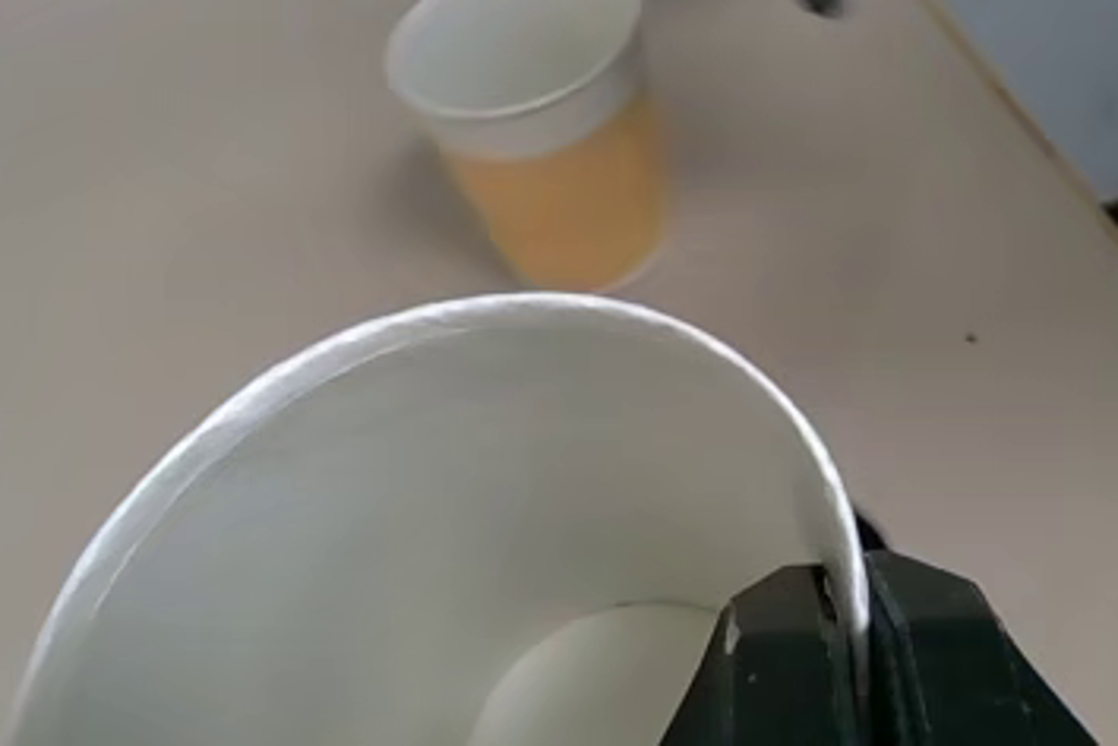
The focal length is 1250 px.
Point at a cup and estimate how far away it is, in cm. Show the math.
Pixel: (513, 61)
Edge pixels: (433, 138), (652, 109)
Size in the image = sqrt((652 - 433)**2 + (138 - 109)**2) = 221 px
Actual size ~ 6.0 cm
Depth = focal length * actual size / size in the image = 1250 * 6.0 / 221 = 33.9 cm
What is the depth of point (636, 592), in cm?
15.5
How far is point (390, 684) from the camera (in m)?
0.141
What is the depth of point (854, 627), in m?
0.083
